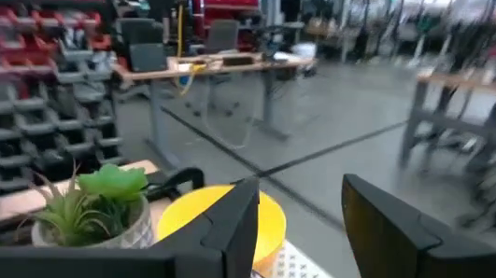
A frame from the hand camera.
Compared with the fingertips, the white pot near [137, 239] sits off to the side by 17.4 cm left.
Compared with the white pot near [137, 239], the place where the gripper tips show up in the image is higher.
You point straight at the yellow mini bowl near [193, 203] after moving 9.2 cm left and 12.7 cm down.
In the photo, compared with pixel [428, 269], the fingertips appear higher.
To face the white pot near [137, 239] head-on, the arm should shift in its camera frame down.
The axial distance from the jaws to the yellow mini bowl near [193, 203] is 18.2 cm.
